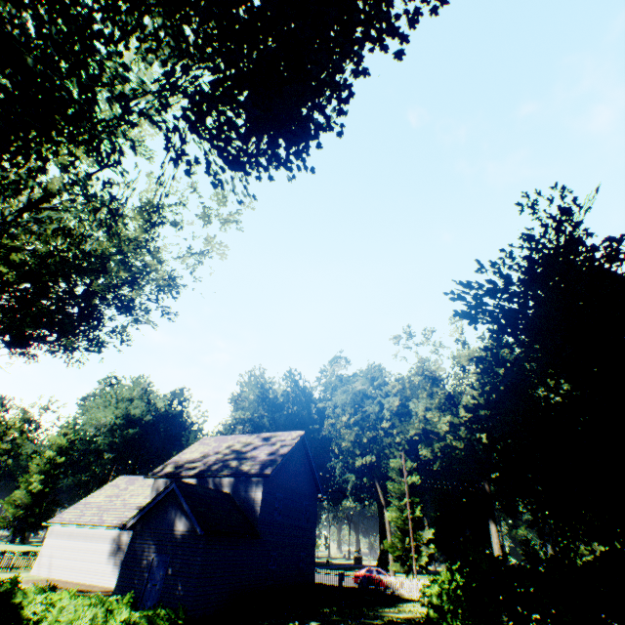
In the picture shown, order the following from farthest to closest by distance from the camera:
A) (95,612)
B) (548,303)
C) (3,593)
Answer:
(3,593) → (95,612) → (548,303)

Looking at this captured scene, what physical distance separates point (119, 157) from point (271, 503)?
2258cm

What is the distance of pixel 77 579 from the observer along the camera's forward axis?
23.0 m

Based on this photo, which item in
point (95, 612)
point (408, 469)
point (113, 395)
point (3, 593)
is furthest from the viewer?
point (113, 395)

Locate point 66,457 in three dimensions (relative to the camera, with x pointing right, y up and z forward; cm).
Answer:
(-5816, -3434, 7400)

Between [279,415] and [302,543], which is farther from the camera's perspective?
[279,415]

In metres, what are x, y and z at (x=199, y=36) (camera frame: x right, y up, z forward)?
(-3.52, 8.60, 9.74)

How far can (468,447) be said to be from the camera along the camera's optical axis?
583cm

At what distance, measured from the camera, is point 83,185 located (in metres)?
12.7

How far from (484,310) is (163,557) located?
2001 cm

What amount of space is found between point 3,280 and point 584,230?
25001mm

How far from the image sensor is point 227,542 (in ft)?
57.5

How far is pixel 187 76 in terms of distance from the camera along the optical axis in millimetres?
6422

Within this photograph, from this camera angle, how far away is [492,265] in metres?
6.11

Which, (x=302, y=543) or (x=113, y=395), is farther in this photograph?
(x=113, y=395)

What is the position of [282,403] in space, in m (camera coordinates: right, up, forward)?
(-6.61, -20.27, 69.38)

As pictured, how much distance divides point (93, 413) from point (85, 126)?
250 ft

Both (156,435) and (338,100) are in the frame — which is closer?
(338,100)

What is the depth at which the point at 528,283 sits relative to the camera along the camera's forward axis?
592cm

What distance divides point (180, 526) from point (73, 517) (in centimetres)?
1731

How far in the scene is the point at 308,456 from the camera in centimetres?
2872

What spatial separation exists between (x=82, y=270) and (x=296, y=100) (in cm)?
1571

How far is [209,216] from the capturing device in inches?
824
